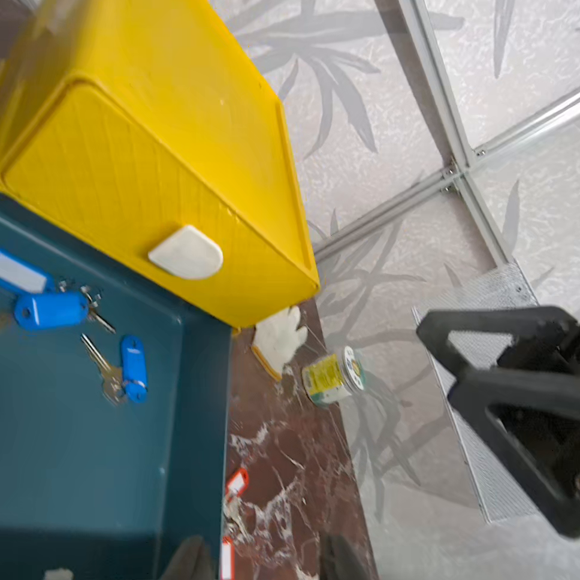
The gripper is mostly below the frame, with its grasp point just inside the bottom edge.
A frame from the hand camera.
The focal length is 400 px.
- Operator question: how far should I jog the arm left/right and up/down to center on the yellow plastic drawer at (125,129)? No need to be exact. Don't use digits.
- left: six centimetres, up: eight centimetres
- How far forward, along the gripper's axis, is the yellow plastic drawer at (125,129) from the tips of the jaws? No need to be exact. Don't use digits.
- thirteen centimetres
